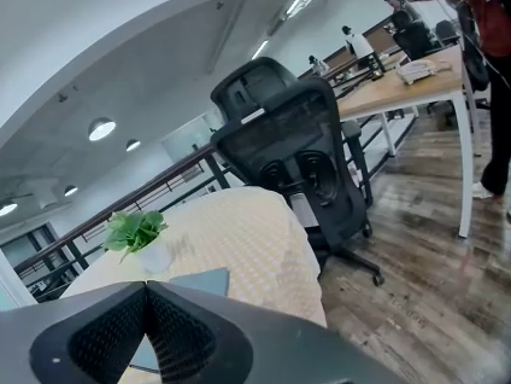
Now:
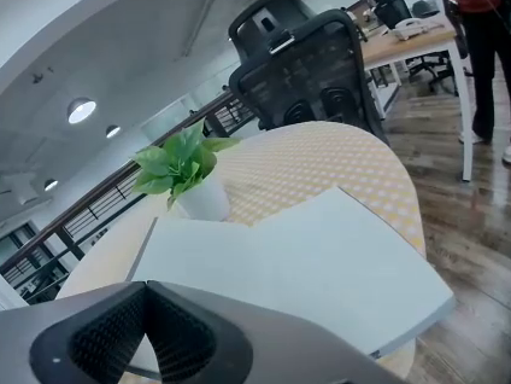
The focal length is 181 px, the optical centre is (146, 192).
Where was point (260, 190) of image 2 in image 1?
[194, 254]
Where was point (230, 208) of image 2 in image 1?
[171, 266]
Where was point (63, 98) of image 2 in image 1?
[86, 115]
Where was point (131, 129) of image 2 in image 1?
[151, 144]
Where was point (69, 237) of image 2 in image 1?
[78, 249]
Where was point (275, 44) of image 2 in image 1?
[246, 115]
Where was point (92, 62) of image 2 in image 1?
[115, 80]
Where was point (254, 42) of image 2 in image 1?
[232, 108]
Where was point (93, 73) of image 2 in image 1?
[116, 90]
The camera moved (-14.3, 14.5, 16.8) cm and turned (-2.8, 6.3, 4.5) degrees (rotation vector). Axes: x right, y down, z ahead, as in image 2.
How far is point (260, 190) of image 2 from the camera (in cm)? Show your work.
Match in image 1: (194, 254)
Lens distortion: too large to triangulate
Depth ≈ 33.8 cm
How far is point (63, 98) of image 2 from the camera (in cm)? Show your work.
Match in image 1: (86, 115)
Lens distortion: too large to triangulate
Depth ≈ 347.8 cm
